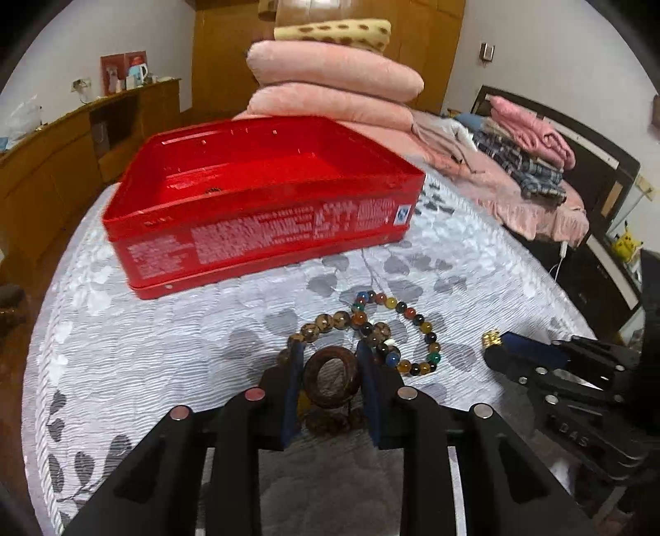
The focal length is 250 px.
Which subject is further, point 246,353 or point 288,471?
point 246,353

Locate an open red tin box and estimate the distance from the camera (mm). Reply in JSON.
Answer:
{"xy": [256, 215], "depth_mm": 145}

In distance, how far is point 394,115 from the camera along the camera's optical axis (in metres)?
0.786

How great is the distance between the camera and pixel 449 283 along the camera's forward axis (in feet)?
0.655

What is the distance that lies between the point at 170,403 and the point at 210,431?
6.5 cm

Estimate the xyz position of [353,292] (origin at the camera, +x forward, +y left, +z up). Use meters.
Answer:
(0.179, -0.017, -0.008)

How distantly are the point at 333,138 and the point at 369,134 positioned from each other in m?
0.542

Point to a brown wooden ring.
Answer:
(332, 376)

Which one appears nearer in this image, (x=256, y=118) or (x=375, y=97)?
(x=256, y=118)

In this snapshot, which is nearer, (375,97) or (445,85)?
(375,97)

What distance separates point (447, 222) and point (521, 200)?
0.879 m

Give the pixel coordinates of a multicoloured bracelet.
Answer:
(413, 330)

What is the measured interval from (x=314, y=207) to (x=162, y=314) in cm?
12.6

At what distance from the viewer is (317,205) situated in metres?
0.161

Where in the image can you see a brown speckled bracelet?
(330,322)

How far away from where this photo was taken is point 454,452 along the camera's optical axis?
0.334 ft

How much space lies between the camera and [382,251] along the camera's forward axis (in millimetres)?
218

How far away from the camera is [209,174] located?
287 mm

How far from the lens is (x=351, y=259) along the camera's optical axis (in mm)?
203

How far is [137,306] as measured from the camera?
0.463ft

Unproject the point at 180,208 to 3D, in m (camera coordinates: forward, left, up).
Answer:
(0.117, 0.082, 0.040)

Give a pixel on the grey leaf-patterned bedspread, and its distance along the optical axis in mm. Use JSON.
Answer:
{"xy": [165, 338], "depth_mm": 131}
